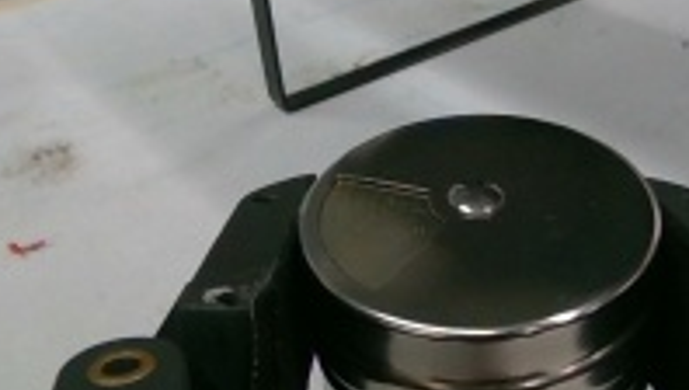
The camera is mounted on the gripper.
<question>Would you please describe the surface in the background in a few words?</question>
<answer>A white, slightly stained surface</answer>
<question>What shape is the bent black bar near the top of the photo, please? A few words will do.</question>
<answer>Angular, like a V</answer>
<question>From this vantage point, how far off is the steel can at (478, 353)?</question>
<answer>about 6.6 cm</answer>
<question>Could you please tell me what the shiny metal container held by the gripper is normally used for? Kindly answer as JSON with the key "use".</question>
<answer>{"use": "holding or storing things"}</answer>
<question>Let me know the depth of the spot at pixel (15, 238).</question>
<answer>about 24.8 cm</answer>
